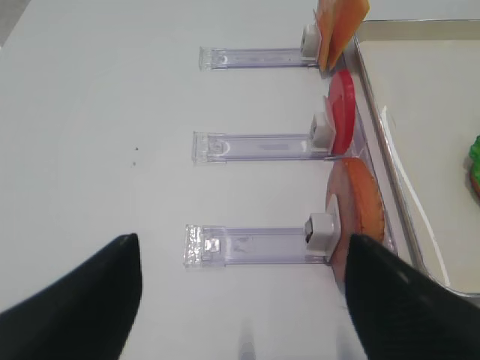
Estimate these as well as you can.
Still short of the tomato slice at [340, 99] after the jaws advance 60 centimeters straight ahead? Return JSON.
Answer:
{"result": false}
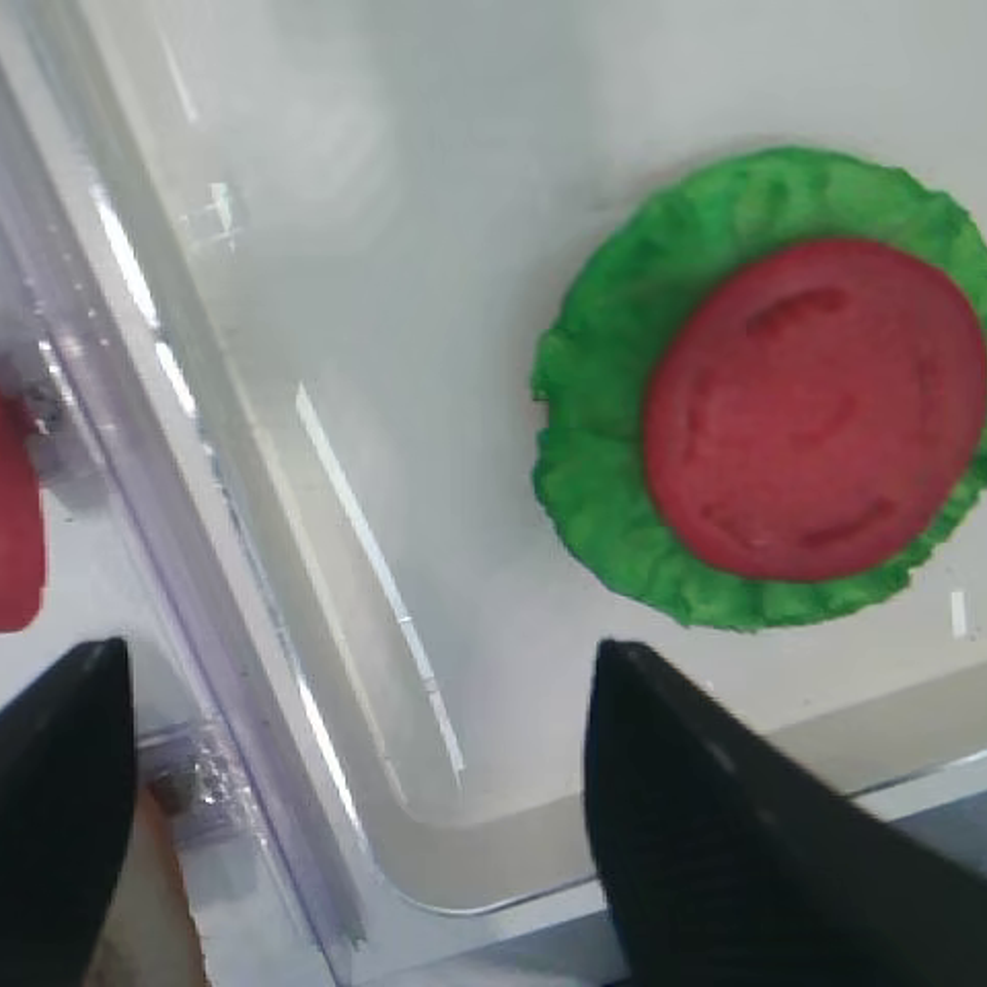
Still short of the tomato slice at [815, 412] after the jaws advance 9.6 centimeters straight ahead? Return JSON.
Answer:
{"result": true}
